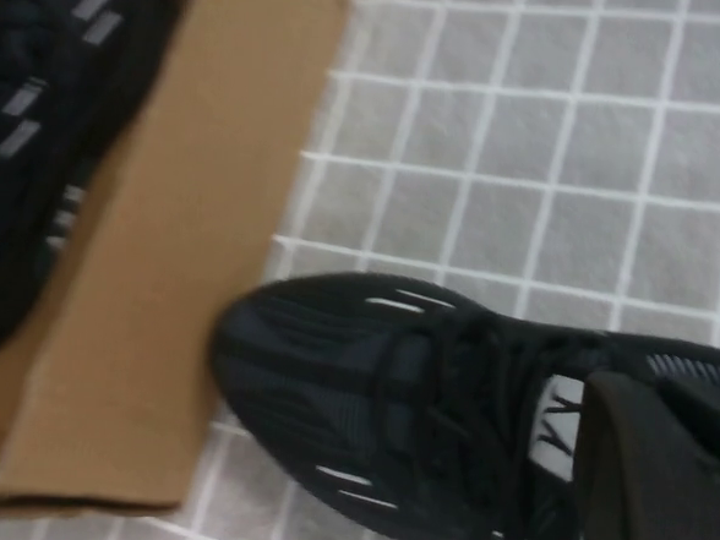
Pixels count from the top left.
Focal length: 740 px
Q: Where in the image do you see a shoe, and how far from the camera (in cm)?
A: (361, 396), 28 centimetres
